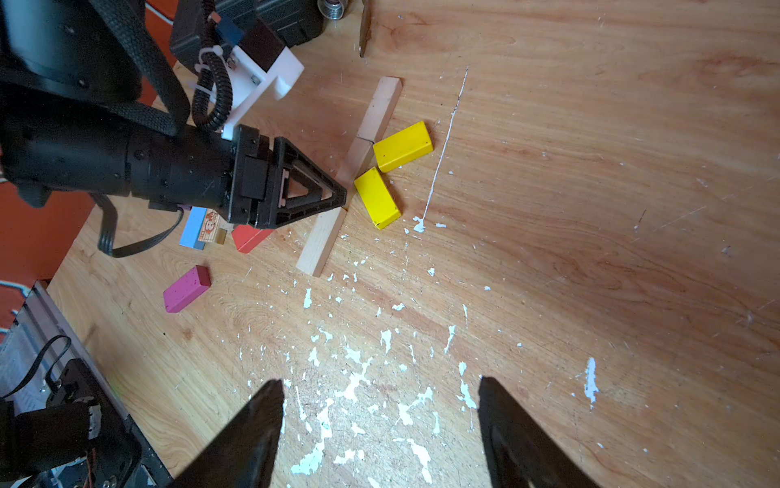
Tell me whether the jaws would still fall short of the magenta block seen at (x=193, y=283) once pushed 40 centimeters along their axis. No.
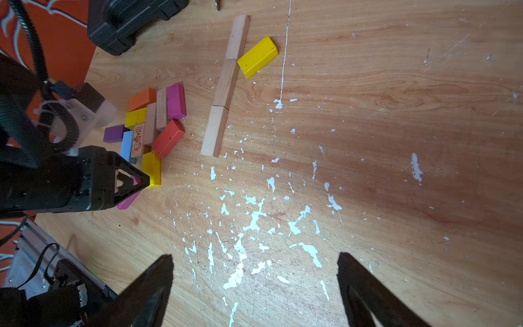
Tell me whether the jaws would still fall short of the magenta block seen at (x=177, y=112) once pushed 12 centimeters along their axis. Yes.
